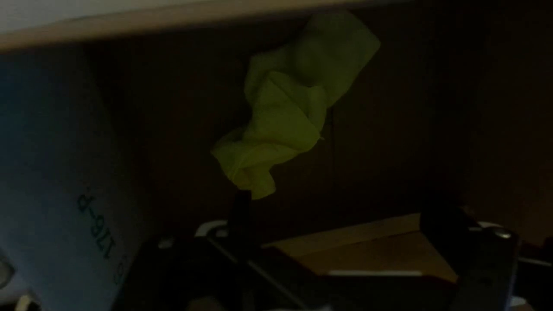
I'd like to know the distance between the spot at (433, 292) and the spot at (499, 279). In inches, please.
0.7 inches.
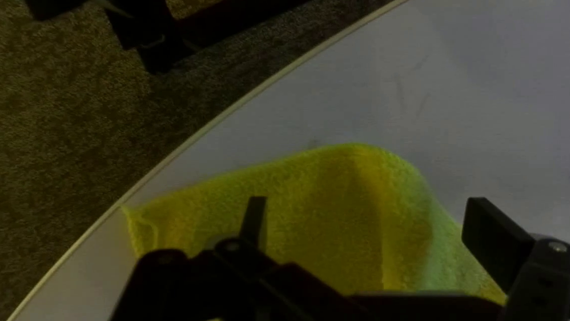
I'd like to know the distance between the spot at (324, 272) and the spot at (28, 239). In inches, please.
43.5 inches.
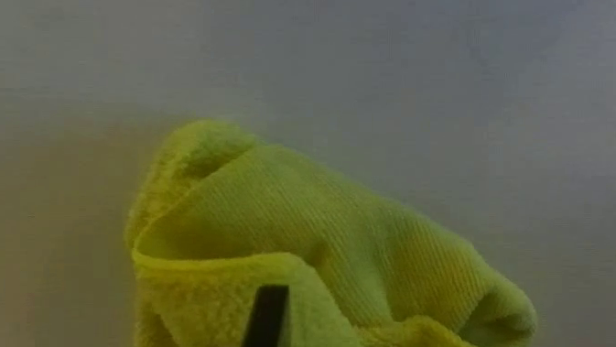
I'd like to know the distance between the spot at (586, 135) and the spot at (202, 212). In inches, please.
6.0 inches.
